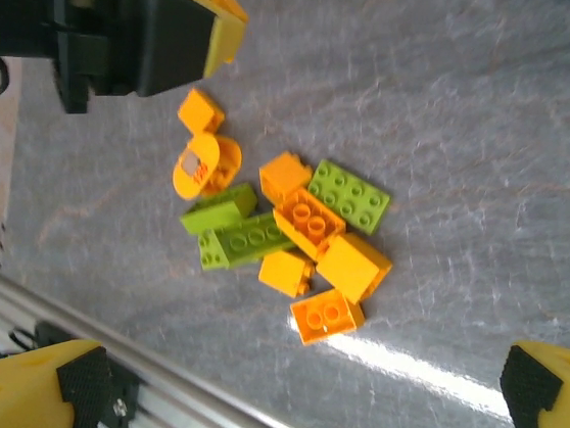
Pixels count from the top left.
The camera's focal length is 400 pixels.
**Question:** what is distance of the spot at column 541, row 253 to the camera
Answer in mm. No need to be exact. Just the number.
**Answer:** 242

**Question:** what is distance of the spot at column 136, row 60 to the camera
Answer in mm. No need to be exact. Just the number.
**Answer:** 199

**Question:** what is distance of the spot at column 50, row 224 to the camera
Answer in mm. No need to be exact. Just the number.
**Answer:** 537

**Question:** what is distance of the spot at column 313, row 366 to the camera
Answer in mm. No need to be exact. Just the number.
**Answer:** 328

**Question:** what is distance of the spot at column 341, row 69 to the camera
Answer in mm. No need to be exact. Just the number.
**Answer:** 315

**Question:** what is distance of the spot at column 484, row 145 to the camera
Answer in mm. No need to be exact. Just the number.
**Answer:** 259

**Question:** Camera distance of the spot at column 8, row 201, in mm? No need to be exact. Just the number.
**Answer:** 598

